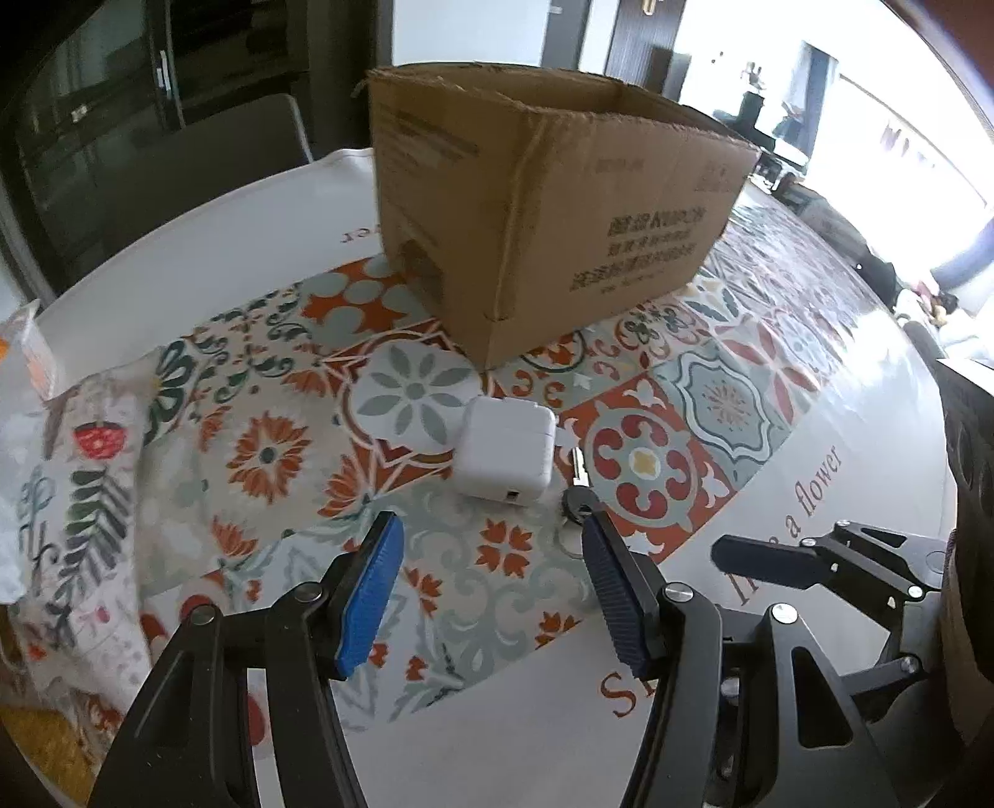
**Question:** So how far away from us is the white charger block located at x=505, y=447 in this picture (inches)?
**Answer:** 6.7

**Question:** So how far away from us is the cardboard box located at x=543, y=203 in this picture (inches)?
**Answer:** 5.3

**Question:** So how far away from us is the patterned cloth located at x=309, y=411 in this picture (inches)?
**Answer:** 8.0

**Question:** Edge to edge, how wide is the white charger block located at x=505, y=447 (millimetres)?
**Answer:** 44

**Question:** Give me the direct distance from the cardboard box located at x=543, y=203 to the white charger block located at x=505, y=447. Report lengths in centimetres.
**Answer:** 10.6

